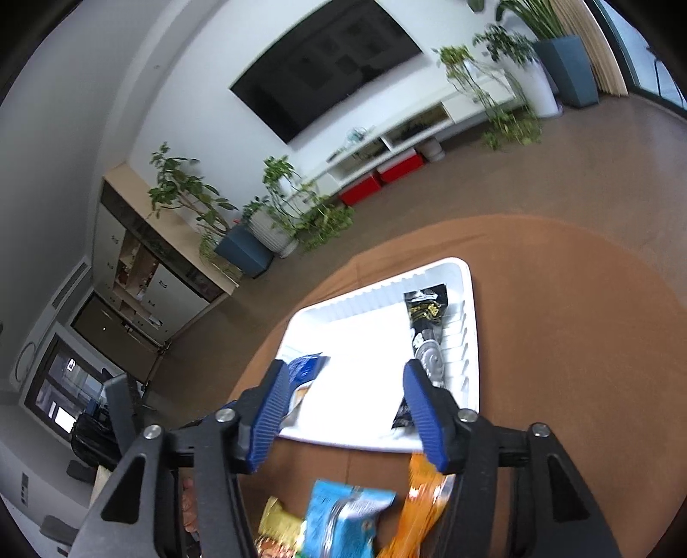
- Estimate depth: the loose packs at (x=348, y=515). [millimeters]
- The camera is 159 mm from the loose packs at (x=348, y=515).
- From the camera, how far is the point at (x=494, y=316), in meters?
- Looks like 0.261 m.
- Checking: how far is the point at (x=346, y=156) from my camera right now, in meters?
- The camera is 1.888 m from the point at (x=346, y=156).
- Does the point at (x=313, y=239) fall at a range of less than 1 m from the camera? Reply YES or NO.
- NO
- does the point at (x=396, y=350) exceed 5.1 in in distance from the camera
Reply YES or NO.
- YES
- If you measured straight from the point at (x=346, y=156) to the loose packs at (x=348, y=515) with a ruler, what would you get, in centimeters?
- Looks like 216.1 cm.
